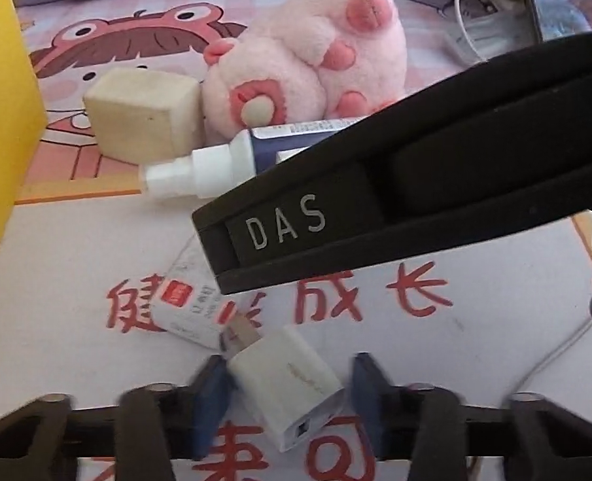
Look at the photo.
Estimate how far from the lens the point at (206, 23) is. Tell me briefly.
It's roughly 34.0 cm from the lens.
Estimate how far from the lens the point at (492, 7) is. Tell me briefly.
It's roughly 37.3 cm from the lens.
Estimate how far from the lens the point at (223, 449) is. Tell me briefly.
It's roughly 15.0 cm from the lens.
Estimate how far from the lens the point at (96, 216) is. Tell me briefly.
It's roughly 21.5 cm from the lens.
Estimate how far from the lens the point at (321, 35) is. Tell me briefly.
It's roughly 20.4 cm from the lens.
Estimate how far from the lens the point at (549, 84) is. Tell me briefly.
It's roughly 4.5 cm from the lens.
